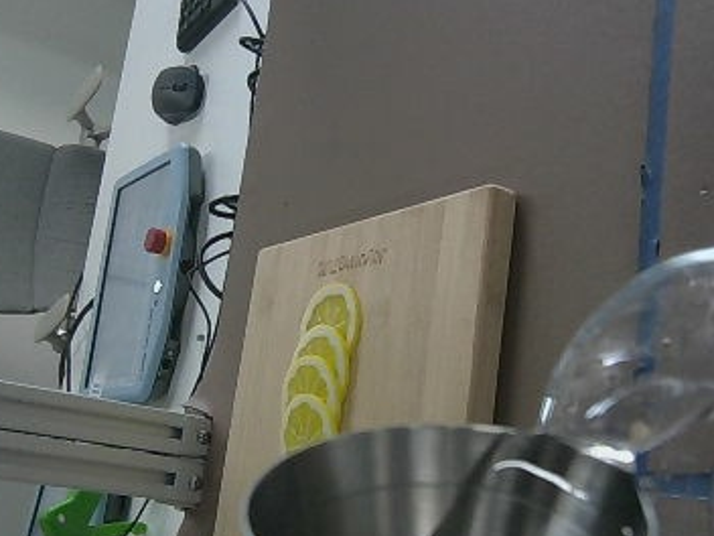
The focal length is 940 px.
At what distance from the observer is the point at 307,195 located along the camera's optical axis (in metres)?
0.655

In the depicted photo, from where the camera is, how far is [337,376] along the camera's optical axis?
20.64 inches

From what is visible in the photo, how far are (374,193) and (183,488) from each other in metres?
0.251

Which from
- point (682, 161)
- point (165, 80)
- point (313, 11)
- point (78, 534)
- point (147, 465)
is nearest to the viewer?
point (682, 161)

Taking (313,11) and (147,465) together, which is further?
(313,11)

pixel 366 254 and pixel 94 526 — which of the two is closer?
pixel 366 254

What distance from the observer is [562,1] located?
48.3cm

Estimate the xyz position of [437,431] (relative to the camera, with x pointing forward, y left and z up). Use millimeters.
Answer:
(210, -18, -37)

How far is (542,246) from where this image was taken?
450mm

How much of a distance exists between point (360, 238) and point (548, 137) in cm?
13.6

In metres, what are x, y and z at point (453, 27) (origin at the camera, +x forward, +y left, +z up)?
(0.559, -0.056, 0.140)

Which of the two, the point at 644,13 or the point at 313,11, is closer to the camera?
the point at 644,13

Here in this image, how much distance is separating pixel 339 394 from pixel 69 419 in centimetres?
20.7

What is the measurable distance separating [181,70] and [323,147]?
0.566m

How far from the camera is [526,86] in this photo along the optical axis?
1.610 feet

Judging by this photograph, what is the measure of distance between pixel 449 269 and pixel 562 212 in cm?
6.6

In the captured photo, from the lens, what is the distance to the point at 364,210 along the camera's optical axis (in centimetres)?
59.0

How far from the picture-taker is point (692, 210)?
0.384 m

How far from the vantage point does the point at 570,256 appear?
1.420 feet

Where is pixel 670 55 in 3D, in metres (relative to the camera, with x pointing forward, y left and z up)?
(0.415, -0.136, 0.092)

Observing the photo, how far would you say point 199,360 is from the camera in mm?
965

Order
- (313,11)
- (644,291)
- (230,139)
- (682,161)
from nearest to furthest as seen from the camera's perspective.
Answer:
(644,291), (682,161), (313,11), (230,139)

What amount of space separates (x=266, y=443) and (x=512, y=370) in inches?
7.84
